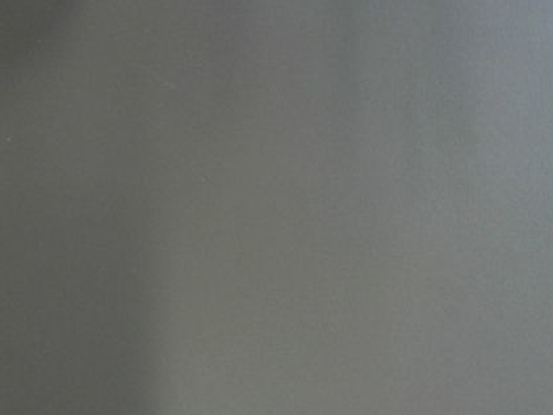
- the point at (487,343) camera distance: 32.9 cm.
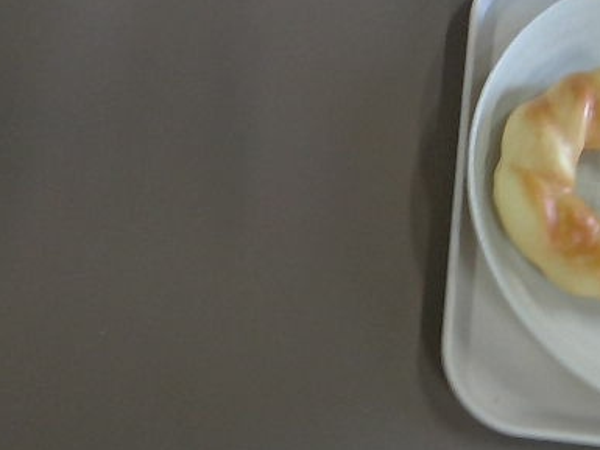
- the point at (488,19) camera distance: 33.1 cm.
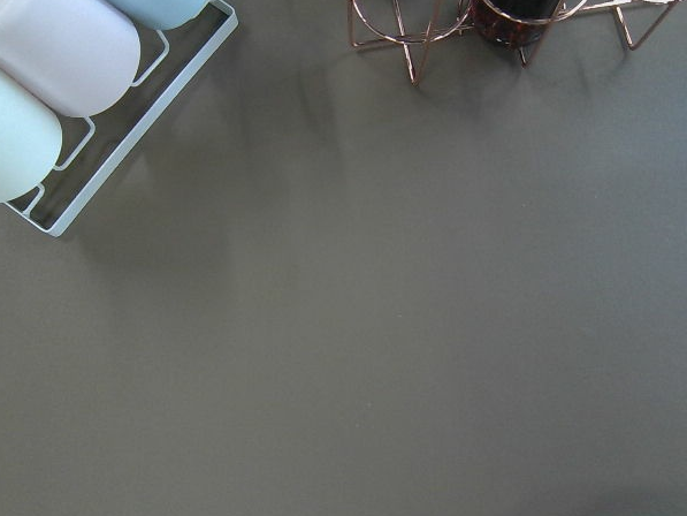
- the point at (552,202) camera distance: 40.6 cm.
